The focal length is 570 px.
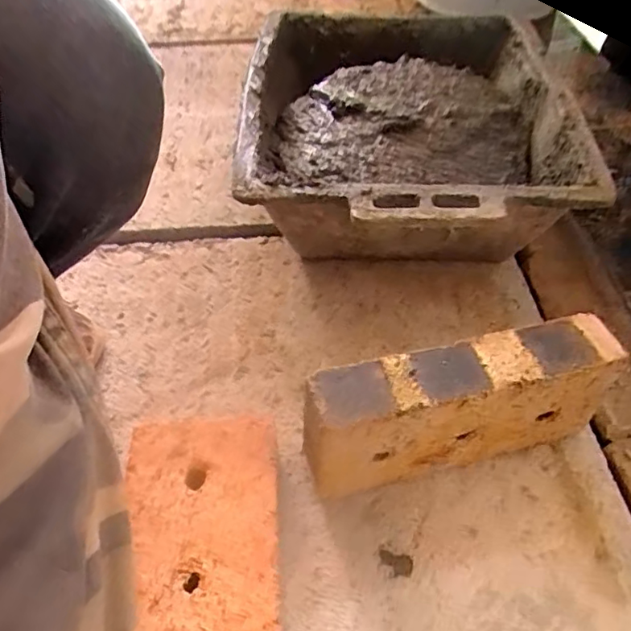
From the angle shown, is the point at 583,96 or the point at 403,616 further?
the point at 583,96

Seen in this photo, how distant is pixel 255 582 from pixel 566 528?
246 millimetres

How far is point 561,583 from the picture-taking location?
41.2cm

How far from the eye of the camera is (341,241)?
0.596 m

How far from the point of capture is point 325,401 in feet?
1.269

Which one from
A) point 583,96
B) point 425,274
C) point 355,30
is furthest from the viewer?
point 583,96

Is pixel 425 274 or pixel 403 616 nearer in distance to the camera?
pixel 403 616

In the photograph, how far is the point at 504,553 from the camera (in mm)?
425

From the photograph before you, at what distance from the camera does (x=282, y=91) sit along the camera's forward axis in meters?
0.871

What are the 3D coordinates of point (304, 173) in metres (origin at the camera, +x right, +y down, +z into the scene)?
(-0.012, -0.155, 0.618)

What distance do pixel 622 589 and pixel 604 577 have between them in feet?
0.043

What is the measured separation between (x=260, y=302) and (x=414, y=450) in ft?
0.792

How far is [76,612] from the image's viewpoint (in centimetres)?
19.3

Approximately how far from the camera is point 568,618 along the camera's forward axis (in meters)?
0.394

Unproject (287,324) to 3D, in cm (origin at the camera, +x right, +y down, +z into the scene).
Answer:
(-2.8, 1.0, 57.8)

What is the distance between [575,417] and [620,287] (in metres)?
0.202

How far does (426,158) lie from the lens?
0.603 m

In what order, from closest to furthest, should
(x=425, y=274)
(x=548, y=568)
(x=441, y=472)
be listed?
(x=548, y=568), (x=441, y=472), (x=425, y=274)

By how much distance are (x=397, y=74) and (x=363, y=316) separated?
0.322 metres

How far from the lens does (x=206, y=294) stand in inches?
23.94

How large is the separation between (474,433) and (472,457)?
36 mm

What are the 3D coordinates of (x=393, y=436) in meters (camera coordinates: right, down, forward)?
(0.055, 0.086, 0.400)

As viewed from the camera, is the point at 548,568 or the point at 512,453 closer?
the point at 548,568
